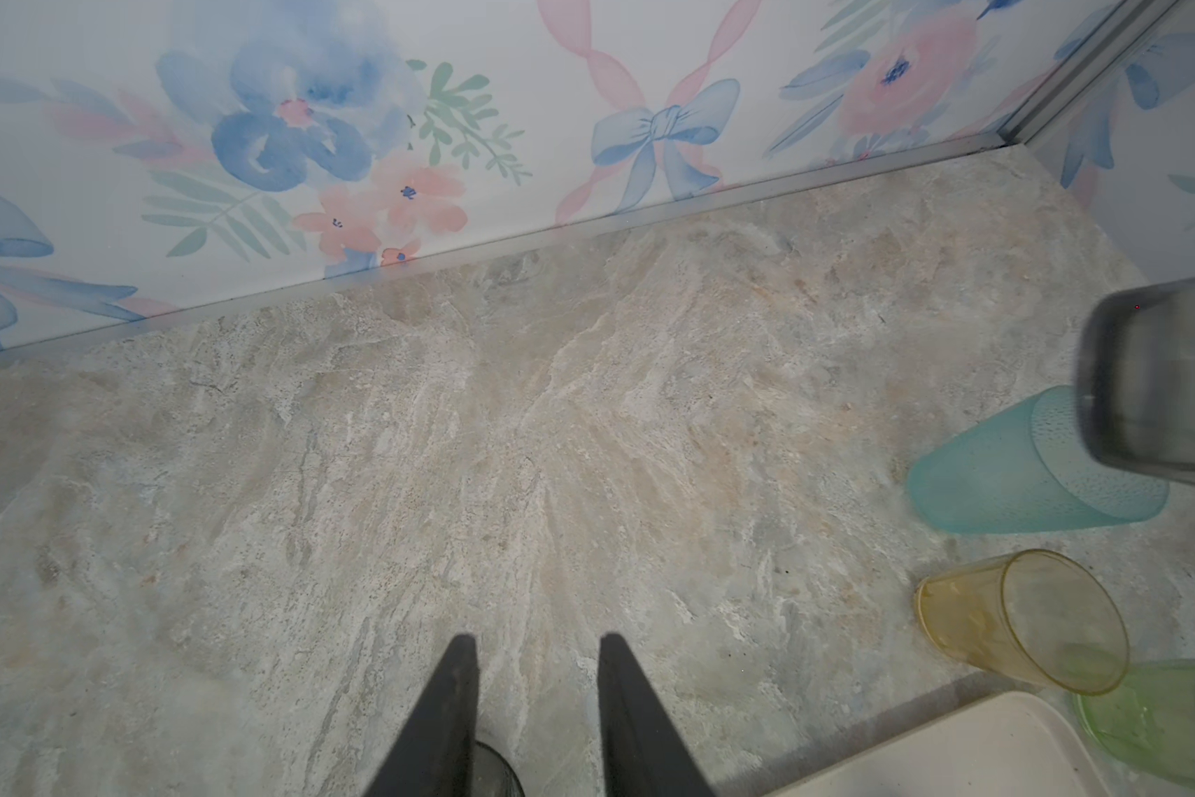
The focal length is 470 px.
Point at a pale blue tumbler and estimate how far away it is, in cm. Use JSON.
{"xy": [1012, 477], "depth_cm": 29.9}
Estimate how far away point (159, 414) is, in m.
0.381
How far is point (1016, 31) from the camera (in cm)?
48.0
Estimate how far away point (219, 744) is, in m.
0.298
